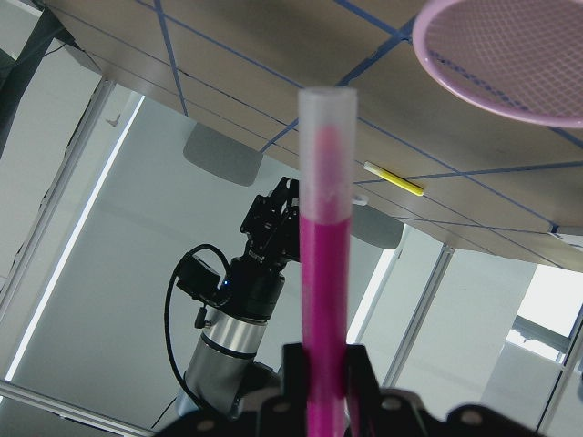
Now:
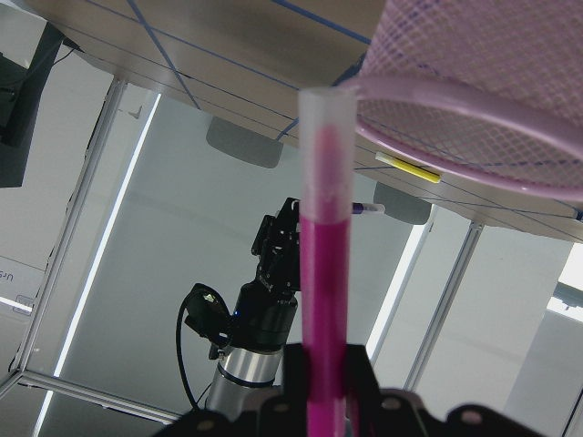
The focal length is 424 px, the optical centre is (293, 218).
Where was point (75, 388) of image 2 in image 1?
[29, 394]
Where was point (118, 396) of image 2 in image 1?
[79, 406]
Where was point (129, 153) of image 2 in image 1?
[103, 161]
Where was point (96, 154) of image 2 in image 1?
[76, 151]
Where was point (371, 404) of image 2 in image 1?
on the gripper
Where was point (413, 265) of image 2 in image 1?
[381, 290]
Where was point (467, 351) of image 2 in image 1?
[430, 379]
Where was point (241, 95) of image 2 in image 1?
[237, 95]
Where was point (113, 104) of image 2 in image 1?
[98, 102]
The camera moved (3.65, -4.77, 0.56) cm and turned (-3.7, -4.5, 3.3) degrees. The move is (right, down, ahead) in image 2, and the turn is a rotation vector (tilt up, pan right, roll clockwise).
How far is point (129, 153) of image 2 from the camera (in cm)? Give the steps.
In image 1: (103, 161)
Lens distortion: small
Corrected for the turn = (103, 161) rotated by (3.7, 4.5, -3.3) degrees = (136, 145)
Parallax in y = 145 − 153 = -8 px, too small to triangulate
Depth by eye ≈ 242.8 cm
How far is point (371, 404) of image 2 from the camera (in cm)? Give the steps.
In image 1: it moves with the camera, so can't triangulate
Depth by eye ≈ 11.4 cm
